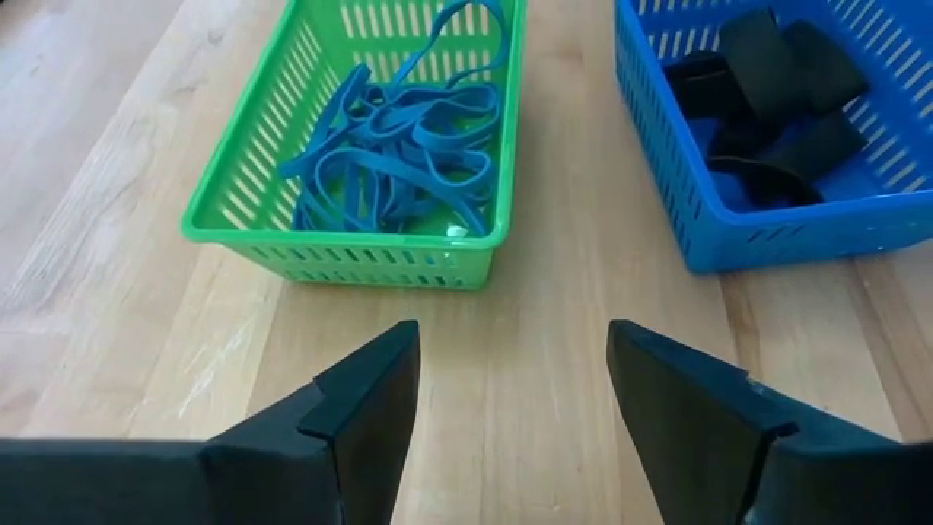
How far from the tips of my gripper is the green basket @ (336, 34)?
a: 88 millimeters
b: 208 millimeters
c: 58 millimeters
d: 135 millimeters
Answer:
b
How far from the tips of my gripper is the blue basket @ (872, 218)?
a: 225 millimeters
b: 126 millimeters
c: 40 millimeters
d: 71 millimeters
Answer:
b
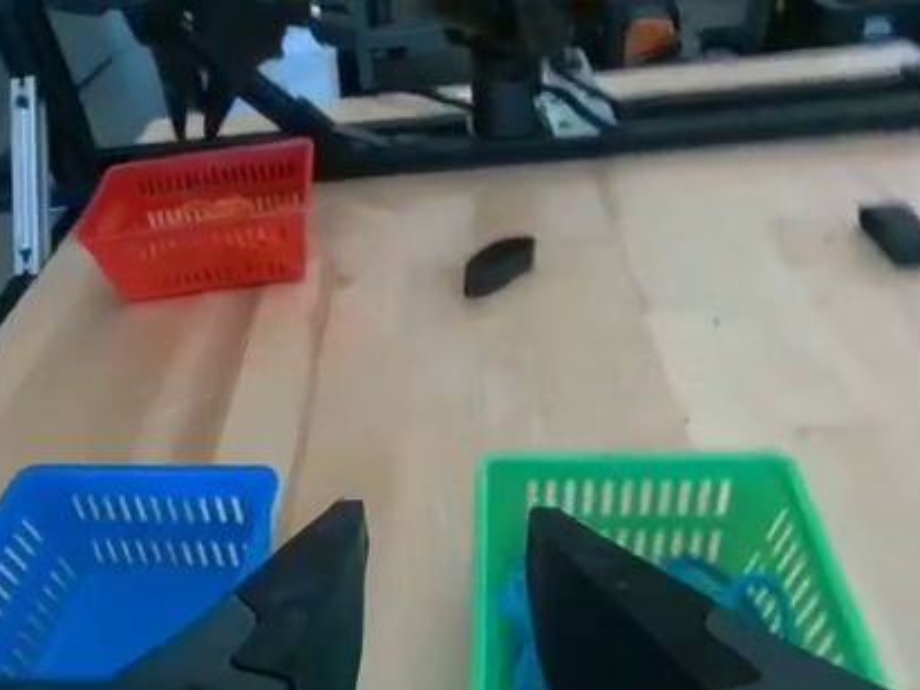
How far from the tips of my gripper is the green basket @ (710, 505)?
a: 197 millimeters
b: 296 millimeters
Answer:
a
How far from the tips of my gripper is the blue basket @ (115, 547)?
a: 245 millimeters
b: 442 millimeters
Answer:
a
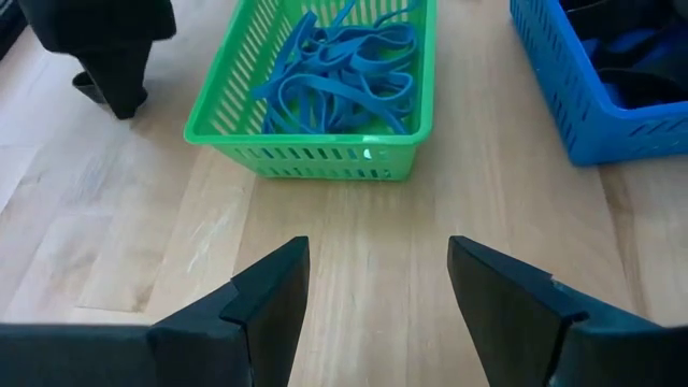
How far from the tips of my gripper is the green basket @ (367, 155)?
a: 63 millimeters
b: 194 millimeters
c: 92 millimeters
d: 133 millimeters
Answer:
a
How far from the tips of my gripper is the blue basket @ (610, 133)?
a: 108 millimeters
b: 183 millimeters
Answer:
a
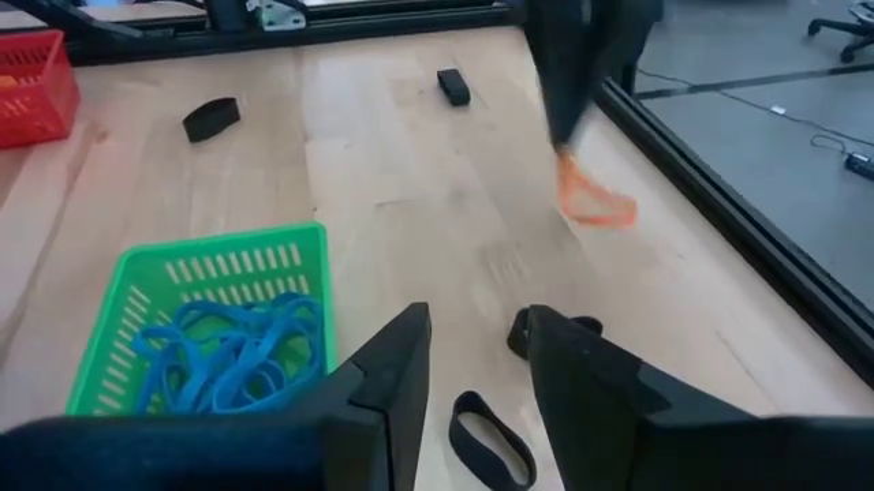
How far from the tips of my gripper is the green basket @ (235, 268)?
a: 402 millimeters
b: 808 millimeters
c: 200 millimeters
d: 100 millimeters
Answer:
c
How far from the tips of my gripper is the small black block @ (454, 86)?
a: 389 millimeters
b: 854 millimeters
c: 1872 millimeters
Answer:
a
